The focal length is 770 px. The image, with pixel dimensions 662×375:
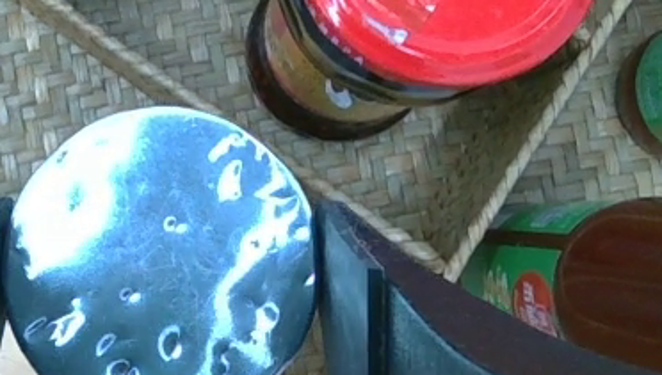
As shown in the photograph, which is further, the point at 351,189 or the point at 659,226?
the point at 351,189

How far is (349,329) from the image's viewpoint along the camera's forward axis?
117 mm

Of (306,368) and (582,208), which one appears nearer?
(582,208)

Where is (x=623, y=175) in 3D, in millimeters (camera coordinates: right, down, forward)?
(109, -6, 314)

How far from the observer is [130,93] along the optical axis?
0.914 feet

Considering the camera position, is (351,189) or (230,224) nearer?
(230,224)

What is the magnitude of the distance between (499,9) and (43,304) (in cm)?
10.6

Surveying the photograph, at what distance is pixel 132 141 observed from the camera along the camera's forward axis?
0.13 m

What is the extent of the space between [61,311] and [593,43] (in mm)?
185

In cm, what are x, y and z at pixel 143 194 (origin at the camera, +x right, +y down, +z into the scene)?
(-3.3, 0.1, 13.0)

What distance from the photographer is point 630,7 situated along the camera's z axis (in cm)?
31.7

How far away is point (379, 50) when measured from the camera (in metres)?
0.16

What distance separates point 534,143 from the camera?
0.24m

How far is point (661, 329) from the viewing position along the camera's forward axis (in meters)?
0.18

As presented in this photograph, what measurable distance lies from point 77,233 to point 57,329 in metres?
0.02

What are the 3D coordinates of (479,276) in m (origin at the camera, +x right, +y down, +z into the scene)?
(0.046, 0.028, 0.264)

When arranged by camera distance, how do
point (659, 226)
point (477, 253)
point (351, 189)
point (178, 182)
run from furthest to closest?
point (351, 189) > point (477, 253) > point (659, 226) > point (178, 182)

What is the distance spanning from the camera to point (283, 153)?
287 millimetres

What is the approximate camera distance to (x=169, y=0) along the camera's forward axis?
283 millimetres

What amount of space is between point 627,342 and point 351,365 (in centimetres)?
10.0

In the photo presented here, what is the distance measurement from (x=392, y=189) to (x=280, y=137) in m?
0.05

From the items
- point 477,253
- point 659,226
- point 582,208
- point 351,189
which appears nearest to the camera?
point 659,226
